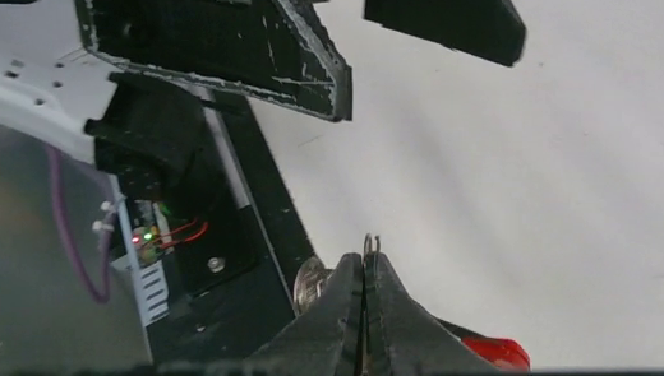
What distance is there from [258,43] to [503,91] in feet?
1.382

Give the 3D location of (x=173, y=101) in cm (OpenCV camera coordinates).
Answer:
(-13.1, -7.2, 47.0)

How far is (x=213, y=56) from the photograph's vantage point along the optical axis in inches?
6.07

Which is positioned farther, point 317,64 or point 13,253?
point 13,253

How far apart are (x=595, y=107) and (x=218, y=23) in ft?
1.404

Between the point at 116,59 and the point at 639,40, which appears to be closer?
the point at 116,59

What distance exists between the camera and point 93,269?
544mm

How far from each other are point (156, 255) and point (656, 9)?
53.7cm

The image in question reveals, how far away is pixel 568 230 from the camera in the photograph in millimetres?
430

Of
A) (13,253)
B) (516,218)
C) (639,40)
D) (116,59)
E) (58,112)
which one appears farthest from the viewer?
(13,253)

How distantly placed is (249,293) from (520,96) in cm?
30.7

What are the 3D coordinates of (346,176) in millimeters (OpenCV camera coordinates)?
(15, -11, 516)

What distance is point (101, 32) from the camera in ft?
0.540

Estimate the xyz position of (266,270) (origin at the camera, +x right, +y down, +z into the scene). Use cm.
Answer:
(-5.7, 7.3, 49.0)

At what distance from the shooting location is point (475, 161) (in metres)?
0.486

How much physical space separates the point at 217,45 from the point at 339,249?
1.126 feet

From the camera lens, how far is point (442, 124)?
0.517 metres

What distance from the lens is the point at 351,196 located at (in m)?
0.504

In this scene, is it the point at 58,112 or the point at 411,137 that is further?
the point at 411,137

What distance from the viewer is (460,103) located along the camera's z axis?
52.3 cm

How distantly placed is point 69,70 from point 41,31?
35 mm

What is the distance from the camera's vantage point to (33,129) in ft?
1.390

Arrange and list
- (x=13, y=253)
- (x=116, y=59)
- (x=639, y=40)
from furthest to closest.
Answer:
(x=13, y=253)
(x=639, y=40)
(x=116, y=59)
